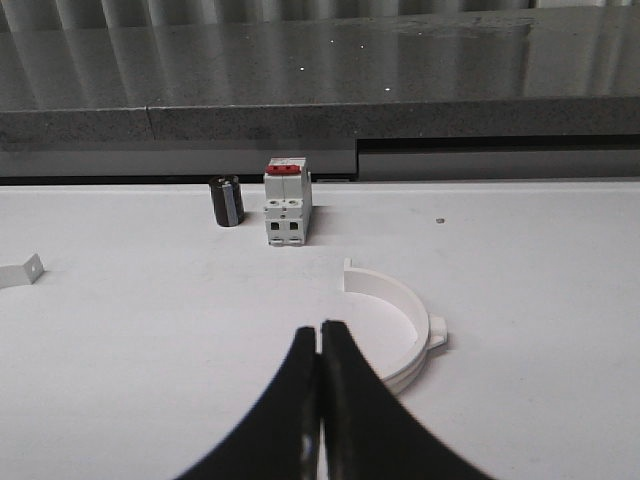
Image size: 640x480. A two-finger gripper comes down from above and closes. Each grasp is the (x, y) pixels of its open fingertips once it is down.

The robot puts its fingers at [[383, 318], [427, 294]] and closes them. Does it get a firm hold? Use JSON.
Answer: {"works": true}

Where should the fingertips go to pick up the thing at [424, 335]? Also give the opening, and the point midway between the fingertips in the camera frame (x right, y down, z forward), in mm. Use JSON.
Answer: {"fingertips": [[394, 320], [440, 312]], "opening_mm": 35, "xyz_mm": [75, 65, 366]}

